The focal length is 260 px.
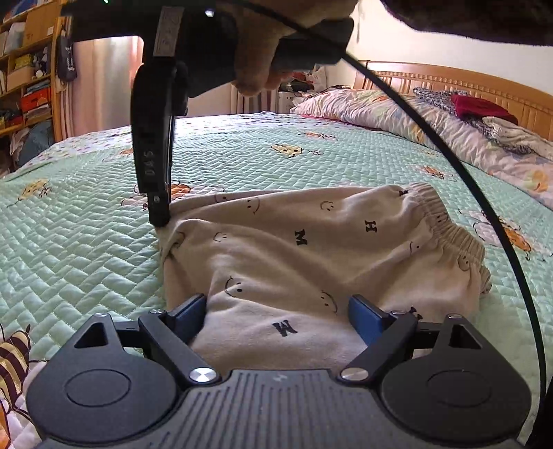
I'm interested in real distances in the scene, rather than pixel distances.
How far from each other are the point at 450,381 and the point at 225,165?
438 mm

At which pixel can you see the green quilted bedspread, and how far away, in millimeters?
[86, 249], 193 millimeters

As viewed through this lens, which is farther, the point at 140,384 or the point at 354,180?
the point at 354,180

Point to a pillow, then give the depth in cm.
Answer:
(363, 107), 120.2 cm

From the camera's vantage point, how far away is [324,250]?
0.544 ft

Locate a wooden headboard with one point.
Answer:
(467, 83)

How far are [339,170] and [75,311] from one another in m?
0.431

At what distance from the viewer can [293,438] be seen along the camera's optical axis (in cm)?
4.0

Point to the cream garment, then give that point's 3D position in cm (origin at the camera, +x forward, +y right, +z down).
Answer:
(294, 256), at (15.5, 0.8, 1.1)

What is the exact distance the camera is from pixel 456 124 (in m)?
0.772

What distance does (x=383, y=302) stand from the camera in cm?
14.4

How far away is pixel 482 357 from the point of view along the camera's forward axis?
54 mm

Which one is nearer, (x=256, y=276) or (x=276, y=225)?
(x=256, y=276)

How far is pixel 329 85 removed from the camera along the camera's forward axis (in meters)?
2.240

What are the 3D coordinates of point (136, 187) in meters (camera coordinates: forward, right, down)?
(0.330, -0.210, -0.075)

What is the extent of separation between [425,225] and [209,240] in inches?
6.17

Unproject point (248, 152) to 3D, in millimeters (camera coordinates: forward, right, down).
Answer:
(522, -67, -183)

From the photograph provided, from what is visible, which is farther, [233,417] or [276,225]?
[276,225]

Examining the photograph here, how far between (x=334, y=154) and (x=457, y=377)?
21.70 inches

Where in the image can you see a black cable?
(449, 155)

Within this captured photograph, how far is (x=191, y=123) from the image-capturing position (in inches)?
42.15

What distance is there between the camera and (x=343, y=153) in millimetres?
566
